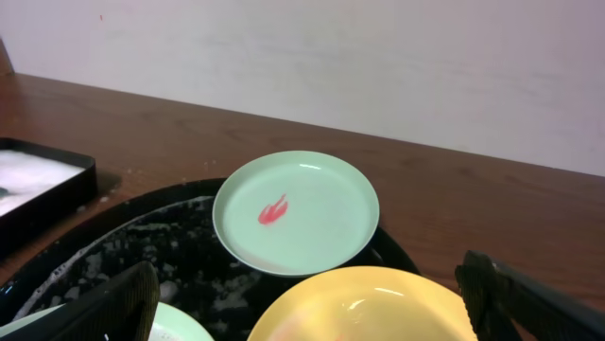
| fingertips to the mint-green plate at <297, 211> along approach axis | 0.235 m. |
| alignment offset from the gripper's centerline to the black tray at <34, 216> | Left by 0.280 m / down by 0.107 m. |
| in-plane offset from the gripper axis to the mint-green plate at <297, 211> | Left by 0.004 m / down by 0.123 m. |
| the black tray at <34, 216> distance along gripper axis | 0.196 m. |
